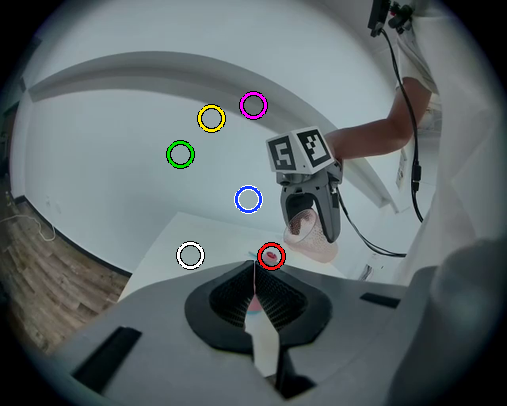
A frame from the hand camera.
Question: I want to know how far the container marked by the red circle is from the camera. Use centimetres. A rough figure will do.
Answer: 23 centimeters

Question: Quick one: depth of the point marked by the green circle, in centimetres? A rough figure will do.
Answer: 53 centimeters

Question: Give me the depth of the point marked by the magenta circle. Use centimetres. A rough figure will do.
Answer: 55 centimeters

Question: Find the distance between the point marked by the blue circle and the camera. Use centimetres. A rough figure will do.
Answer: 69 centimeters

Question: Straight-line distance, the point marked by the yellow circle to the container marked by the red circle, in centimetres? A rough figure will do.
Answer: 67 centimeters

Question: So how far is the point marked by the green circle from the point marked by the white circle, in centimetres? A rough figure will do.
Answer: 49 centimeters

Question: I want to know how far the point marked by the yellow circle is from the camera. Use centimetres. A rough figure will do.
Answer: 52 centimeters

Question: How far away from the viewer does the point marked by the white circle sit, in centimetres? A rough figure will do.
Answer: 32 centimeters

